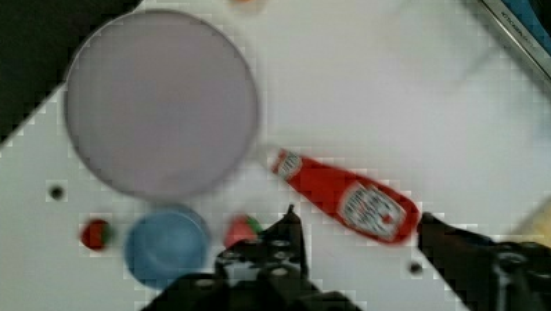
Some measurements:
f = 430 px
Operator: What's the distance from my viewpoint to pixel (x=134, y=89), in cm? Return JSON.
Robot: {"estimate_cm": 55.0}
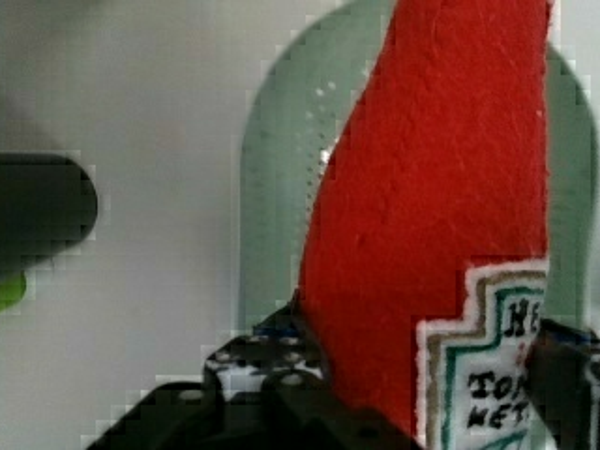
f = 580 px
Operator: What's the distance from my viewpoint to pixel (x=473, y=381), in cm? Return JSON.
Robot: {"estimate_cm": 13.3}
